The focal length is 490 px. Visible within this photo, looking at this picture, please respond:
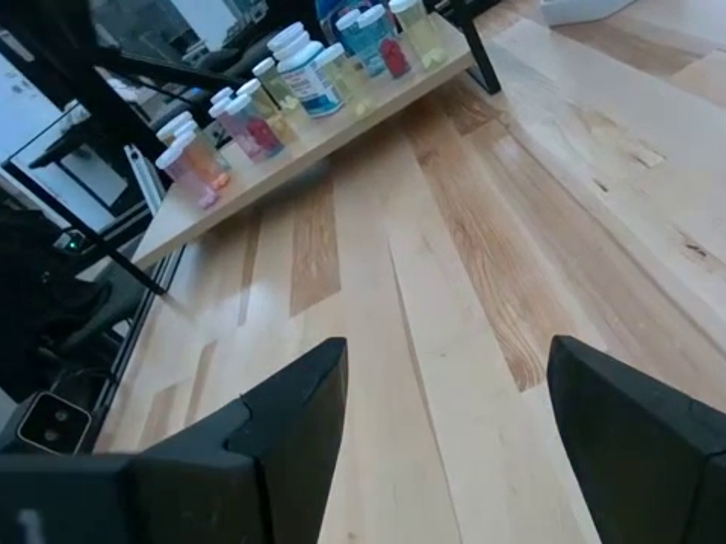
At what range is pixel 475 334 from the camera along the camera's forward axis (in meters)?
0.254

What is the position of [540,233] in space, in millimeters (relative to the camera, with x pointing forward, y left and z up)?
(279, -104, 23)

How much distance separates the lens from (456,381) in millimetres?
240

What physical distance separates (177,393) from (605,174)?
0.337 meters

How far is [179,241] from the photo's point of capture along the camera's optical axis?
508 mm

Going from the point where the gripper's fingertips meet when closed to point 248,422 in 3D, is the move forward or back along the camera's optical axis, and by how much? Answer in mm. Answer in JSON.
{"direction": "back", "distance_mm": 40}

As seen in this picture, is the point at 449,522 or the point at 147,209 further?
the point at 147,209

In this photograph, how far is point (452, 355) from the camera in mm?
253

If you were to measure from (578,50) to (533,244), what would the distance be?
9.38 inches

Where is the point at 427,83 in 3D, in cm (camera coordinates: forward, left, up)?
(43.2, -5.8, 16.7)

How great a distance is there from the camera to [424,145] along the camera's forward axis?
444 millimetres

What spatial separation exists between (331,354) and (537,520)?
12.9 centimetres

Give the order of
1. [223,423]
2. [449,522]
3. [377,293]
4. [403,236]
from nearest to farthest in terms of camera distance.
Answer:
1. [223,423]
2. [449,522]
3. [377,293]
4. [403,236]

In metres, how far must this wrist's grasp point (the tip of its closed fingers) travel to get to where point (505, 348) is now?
0.139

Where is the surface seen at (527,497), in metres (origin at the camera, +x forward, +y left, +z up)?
(0.181, -0.063, -0.087)

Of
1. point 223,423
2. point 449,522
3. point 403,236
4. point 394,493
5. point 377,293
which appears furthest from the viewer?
point 403,236

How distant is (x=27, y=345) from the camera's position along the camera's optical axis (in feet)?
4.680

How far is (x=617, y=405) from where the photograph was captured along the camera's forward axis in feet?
0.236

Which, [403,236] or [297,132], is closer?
[403,236]

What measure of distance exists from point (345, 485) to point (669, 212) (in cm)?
21.1

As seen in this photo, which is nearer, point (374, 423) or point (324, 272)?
point (374, 423)

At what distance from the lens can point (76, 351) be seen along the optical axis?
1459mm

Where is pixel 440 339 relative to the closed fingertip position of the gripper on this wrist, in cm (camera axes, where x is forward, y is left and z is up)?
(15.8, -2.3, -1.7)

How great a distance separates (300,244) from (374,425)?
0.748 ft

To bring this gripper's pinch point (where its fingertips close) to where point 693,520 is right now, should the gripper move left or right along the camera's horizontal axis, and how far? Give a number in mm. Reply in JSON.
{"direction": "right", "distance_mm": 20}

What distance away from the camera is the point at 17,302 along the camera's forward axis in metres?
1.425

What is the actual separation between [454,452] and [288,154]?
0.354 m
